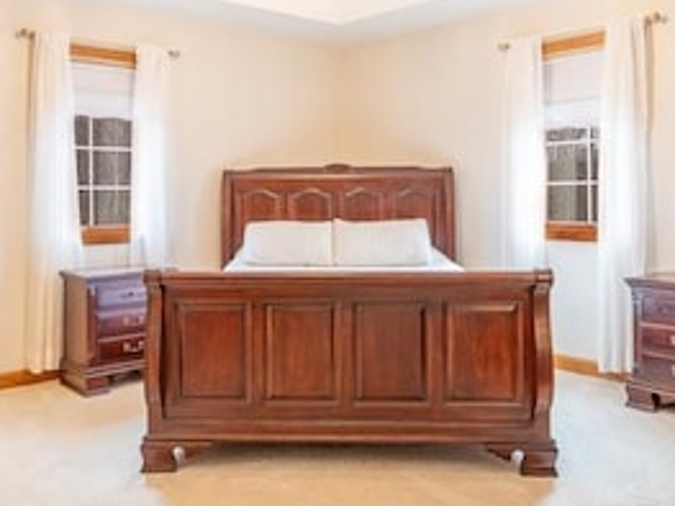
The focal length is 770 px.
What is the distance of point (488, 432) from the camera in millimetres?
3426

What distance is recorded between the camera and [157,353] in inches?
135

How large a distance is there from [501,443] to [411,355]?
1.76 ft

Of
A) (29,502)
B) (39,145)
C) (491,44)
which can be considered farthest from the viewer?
(491,44)

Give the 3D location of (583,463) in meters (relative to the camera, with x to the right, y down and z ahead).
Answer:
(1.09, 0.94, 3.53)

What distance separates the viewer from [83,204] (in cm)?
514

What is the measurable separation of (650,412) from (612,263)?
0.93 meters

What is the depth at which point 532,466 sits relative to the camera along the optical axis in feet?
11.1

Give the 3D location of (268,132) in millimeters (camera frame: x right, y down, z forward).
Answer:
(-570, -981, 6183)

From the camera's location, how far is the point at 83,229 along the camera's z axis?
512cm

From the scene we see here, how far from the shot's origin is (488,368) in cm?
342

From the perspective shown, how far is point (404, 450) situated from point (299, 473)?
21.9 inches

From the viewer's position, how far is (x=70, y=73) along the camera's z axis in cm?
488

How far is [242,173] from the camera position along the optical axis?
19.1ft

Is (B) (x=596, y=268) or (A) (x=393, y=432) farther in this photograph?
(B) (x=596, y=268)

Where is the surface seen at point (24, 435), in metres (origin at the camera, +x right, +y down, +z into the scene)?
(-1.59, 0.92, 3.87)

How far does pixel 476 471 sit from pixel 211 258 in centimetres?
307

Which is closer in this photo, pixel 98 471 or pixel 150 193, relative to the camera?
pixel 98 471

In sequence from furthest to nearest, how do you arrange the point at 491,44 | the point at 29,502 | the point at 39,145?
1. the point at 491,44
2. the point at 39,145
3. the point at 29,502

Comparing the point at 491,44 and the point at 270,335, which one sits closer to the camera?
the point at 270,335

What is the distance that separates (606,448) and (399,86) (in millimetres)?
3491

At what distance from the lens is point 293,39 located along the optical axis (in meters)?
6.31

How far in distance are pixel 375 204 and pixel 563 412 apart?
2.17 m
